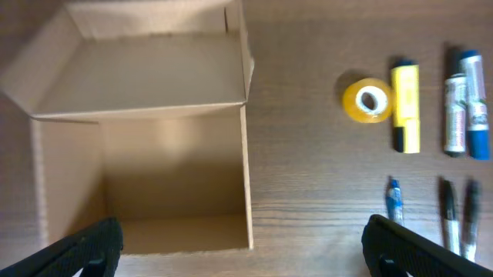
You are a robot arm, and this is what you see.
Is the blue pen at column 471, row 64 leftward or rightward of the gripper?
Right.
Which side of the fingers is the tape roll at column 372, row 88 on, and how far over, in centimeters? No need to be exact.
Right 15 centimeters.
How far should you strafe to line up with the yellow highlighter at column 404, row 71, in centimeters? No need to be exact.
Right 19 centimeters.
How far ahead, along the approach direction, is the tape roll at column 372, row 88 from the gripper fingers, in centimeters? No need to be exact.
23 centimeters.
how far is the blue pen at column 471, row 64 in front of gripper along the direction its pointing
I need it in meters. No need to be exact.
0.24 meters.
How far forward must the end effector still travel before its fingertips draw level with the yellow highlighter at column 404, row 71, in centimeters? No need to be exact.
24 centimeters.
